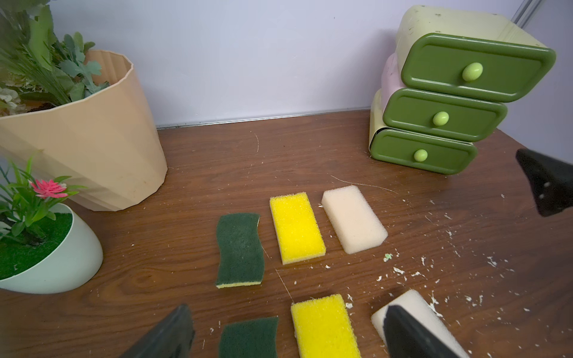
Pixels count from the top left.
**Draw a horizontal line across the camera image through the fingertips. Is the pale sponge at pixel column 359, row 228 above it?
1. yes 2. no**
1

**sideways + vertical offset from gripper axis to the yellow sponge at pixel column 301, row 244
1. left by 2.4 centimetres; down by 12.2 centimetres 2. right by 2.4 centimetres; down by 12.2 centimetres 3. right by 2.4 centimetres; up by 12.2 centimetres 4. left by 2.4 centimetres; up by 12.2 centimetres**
2

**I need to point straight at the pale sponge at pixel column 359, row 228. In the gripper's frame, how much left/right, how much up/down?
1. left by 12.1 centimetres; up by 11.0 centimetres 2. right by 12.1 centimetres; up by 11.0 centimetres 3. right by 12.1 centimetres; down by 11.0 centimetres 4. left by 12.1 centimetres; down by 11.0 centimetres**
3

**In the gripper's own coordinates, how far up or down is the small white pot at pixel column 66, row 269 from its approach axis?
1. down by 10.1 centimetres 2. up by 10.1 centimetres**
1

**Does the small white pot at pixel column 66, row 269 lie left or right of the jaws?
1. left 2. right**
1

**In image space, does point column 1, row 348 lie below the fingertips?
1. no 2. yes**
2

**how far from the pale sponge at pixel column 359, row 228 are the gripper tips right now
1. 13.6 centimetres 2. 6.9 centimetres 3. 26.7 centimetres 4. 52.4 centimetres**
3

